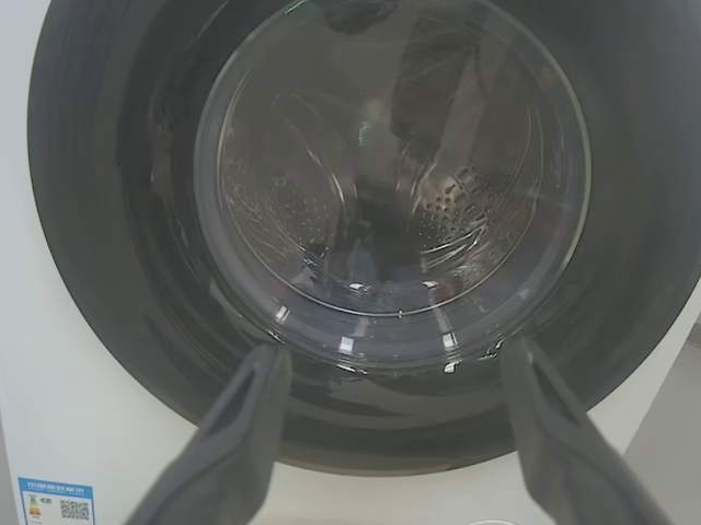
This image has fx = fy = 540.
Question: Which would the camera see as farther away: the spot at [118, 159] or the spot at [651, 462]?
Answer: the spot at [651, 462]

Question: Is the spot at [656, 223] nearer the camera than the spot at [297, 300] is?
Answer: yes

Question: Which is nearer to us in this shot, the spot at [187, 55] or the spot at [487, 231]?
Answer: the spot at [187, 55]

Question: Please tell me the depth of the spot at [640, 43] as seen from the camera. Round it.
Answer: approx. 32 centimetres

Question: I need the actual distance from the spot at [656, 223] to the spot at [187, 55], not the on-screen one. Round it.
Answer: approx. 34 centimetres

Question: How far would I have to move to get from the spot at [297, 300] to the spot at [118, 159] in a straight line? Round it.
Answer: approx. 17 centimetres

